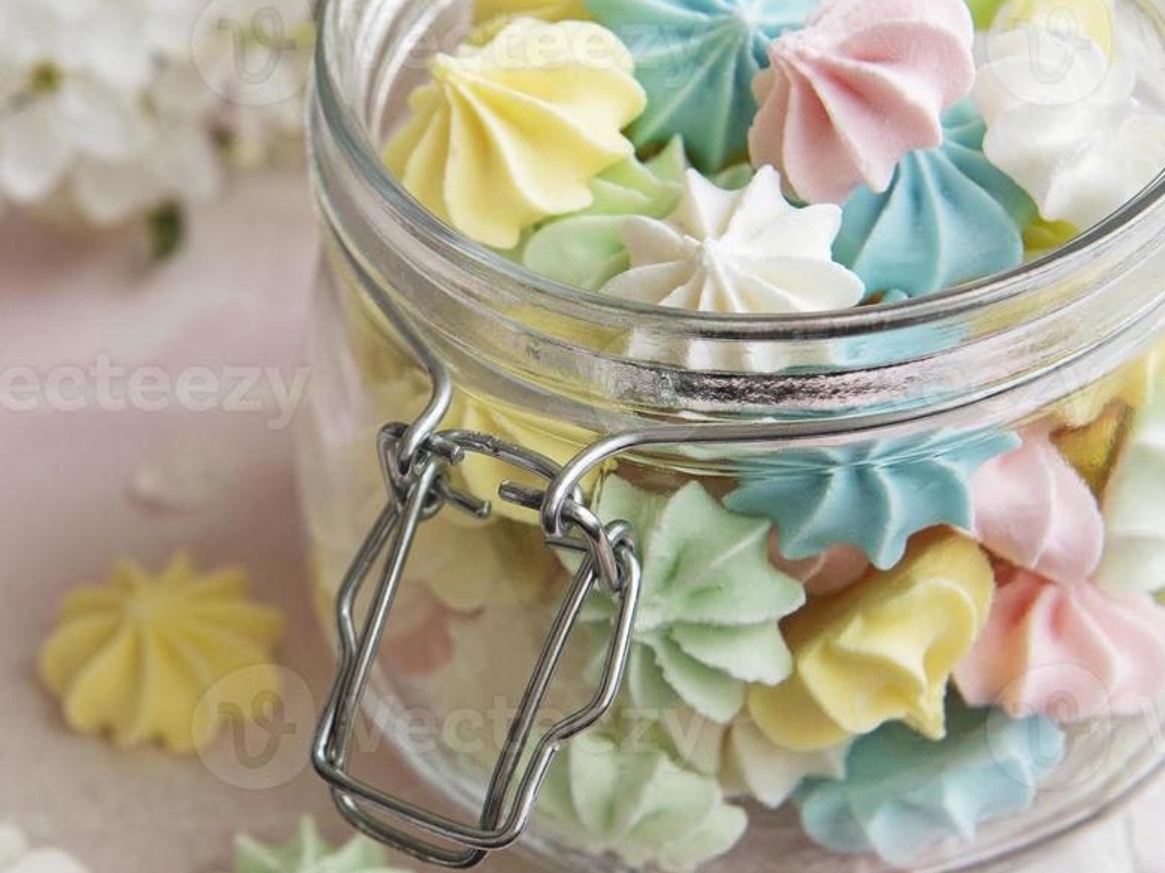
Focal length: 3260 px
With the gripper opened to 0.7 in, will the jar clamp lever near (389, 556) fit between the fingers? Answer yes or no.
No.
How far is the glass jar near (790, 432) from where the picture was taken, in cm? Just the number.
32.5
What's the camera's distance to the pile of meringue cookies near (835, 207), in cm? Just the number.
33.4
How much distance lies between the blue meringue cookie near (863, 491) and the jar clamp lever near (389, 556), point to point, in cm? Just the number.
4.9
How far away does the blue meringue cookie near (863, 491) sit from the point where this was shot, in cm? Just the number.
32.9
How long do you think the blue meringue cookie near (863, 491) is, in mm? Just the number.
30
